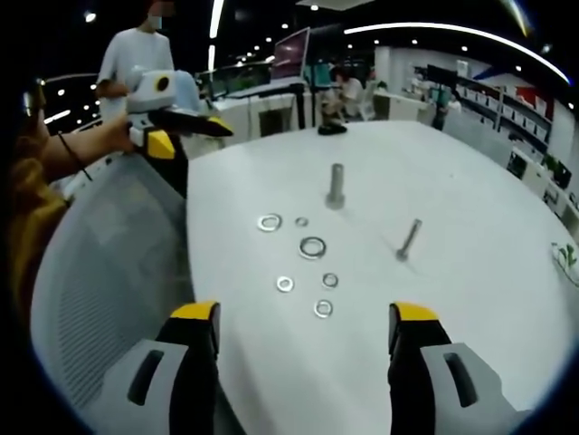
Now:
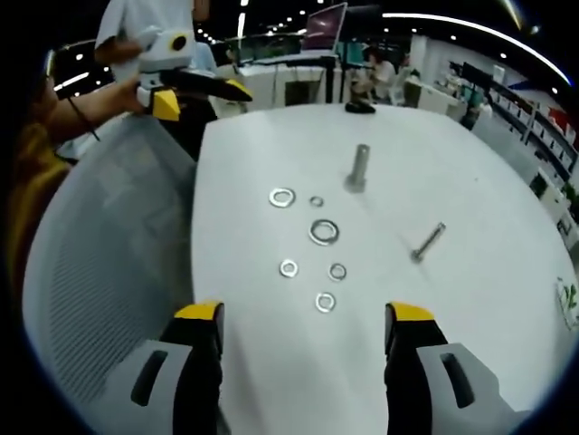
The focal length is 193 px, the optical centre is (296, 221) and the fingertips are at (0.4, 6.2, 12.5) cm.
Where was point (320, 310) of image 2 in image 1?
[319, 316]
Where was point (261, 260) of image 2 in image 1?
[257, 280]
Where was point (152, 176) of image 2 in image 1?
[145, 213]
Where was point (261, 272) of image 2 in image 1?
[259, 290]
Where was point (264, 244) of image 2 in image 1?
[259, 265]
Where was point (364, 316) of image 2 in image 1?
[362, 317]
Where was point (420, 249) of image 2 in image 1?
[403, 247]
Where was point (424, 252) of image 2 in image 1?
[408, 249]
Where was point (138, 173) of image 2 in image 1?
[132, 211]
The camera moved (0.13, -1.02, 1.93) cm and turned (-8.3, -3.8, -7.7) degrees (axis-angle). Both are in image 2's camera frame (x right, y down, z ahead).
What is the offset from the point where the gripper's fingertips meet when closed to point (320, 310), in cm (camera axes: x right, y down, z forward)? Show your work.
Match in image 1: (319, 316)
Lens distortion: too large to triangulate
Depth by eye ~ 15.9 cm
Right of the camera ~ 2.2 cm
Down from the camera ~ 8.0 cm
Offset = (right, down, depth) - fingertips = (2.2, 8.0, 15.9) - (0.4, 6.2, 12.5) = (1.8, 1.8, 3.4) cm
Is that point where the fingertips would close? no
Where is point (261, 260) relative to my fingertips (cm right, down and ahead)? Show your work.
Match in image 1: (257, 280)
Lens distortion: too large to triangulate
Depth by eye ~ 19.3 cm
Right of the camera = (x - centre x) * depth / focal length = (261 - 296) * 19.3 / 193 = -3.5 cm
Down from the camera = (y - centre y) * depth / focal length = (260 - 221) * 19.3 / 193 = 3.9 cm
Offset = (right, down, depth) - fingertips = (-3.5, 3.9, 19.3) - (0.4, 6.2, 12.5) = (-3.9, -2.3, 6.8) cm
Is that point where the fingertips would close? no
